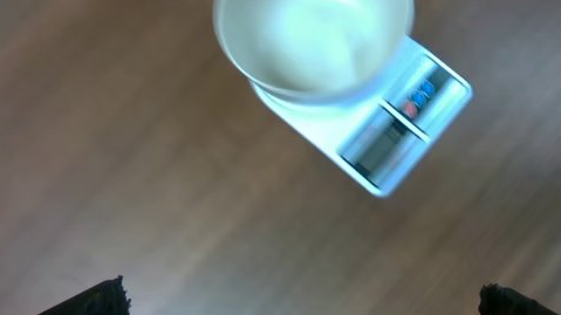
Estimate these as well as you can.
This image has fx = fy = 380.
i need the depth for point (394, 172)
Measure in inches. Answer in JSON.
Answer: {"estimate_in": 14.2}
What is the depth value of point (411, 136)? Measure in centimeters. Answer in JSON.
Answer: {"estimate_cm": 36.7}
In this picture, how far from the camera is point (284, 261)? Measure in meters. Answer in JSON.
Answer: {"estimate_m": 0.372}
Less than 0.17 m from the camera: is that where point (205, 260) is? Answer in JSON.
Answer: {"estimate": false}
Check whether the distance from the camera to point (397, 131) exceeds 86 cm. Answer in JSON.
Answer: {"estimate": false}
